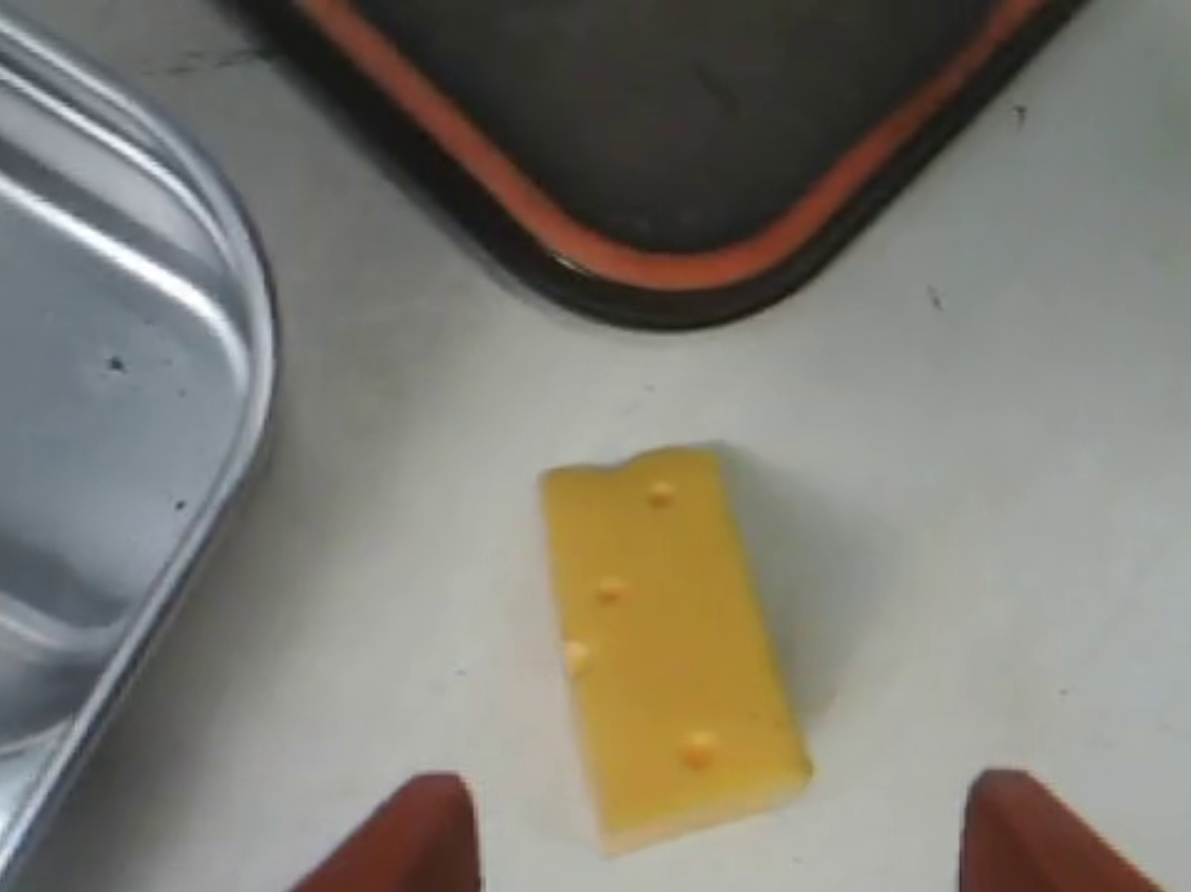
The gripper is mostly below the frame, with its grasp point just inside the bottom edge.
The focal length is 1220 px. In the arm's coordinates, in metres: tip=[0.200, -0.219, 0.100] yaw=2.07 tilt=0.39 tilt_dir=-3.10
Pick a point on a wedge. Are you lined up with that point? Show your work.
Wedge: at (669, 644)
Spot straight below the gripper: (642, 753)
Error right in the image ≈ 0.006 m
Error up in the image ≈ 0.015 m
Image right, in the arm's axes = (cos(yaw), sin(yaw)) = (cos(2.07), sin(2.07)) = (-0.479, 0.878)
Image up, in the arm's axes = (-sin(yaw), cos(yaw)) = (-0.878, -0.479)
Move = error right × image right + error up × image up = 0.006 × (-0.479, 0.878) + 0.015 × (-0.878, -0.479) = (-0.016, -0.002) m
New position = tip + move = (0.200, -0.219) + (-0.016, -0.002) = (0.184, -0.221) m
Distance to move = √((-0.016)² + (-0.002)²) = 0.016 m
Lined up (within 0.02 m)? 0.016 < 0.02, so yes
